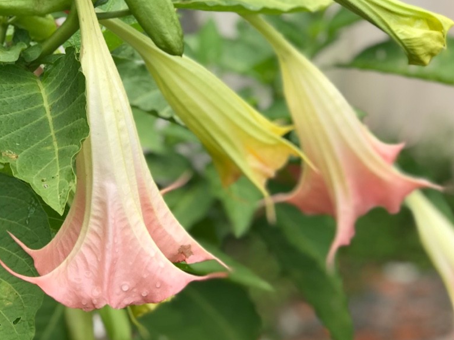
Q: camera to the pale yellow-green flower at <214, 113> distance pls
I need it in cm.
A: Around 77.4 centimetres
